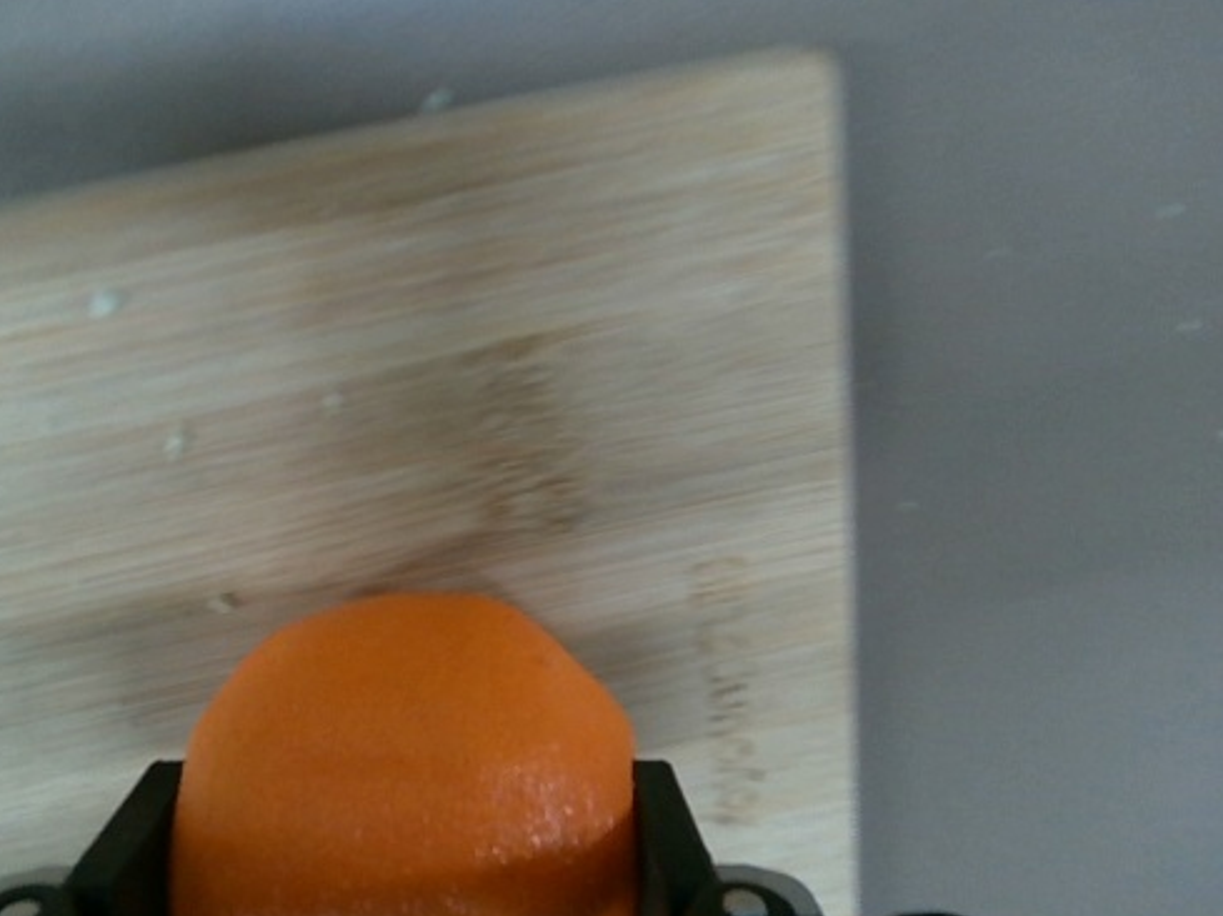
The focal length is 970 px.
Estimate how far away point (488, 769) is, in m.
0.13
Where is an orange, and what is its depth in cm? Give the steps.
Pixel: (403, 817)
Endpoints: (176, 808), (631, 808)
Size in pixels = 631 - 176 = 455 px
Real size ~ 6.3 cm
Distance = focal length * real size / size in pixels = 970 * 6.3 / 455 = 13.4 cm
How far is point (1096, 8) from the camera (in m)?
0.16
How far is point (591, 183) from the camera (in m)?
0.15
